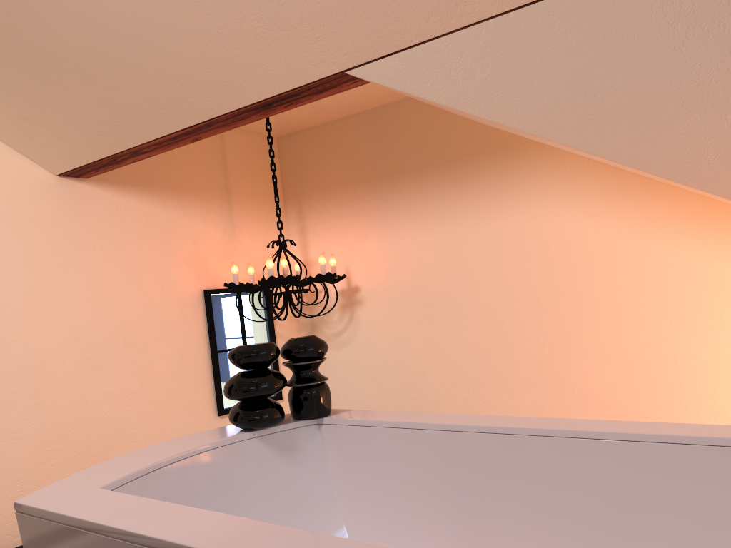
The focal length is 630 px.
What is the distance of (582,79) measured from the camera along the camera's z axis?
1.47 meters

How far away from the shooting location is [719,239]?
2.39 metres

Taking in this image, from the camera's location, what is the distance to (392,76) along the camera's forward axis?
65.7 inches

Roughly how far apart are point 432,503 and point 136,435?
5.96 feet

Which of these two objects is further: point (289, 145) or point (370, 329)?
point (289, 145)

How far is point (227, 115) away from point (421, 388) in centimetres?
176

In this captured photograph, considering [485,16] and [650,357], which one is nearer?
[485,16]

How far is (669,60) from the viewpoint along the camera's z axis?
137 cm

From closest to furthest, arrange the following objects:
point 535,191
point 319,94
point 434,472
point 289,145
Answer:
1. point 434,472
2. point 319,94
3. point 535,191
4. point 289,145

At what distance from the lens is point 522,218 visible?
2.84 meters

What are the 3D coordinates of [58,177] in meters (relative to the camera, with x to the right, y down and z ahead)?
(-1.26, -0.50, 2.61)

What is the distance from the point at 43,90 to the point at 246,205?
1.43 m

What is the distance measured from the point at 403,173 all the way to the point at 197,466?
7.08 ft

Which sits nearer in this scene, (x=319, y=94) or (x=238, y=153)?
(x=319, y=94)

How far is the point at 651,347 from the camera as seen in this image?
8.39 ft

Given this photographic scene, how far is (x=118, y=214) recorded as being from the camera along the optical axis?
281 cm

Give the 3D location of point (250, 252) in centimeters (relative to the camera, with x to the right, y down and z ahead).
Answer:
(-62, -25, 344)

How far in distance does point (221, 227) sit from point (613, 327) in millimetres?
1959

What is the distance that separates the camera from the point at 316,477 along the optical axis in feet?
5.09

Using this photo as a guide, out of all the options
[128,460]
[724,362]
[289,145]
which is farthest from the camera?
[289,145]

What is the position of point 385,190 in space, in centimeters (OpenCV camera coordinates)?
(10, -56, 326)

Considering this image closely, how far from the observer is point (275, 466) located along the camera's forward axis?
1500 mm

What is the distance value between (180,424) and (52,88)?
1.59 m
